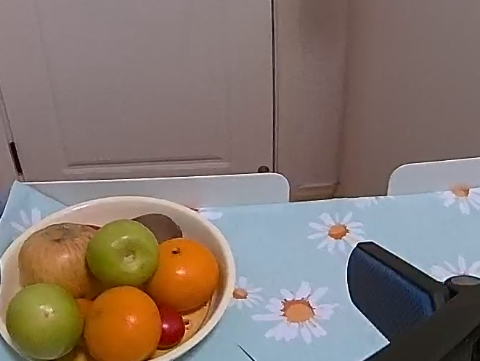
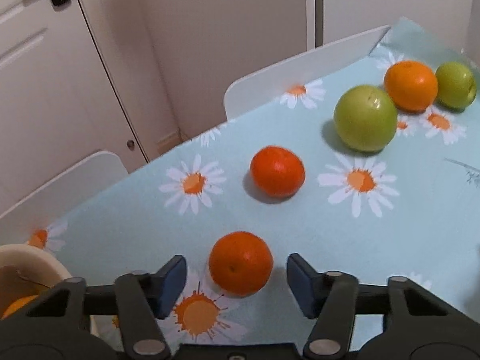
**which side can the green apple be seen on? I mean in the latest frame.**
right

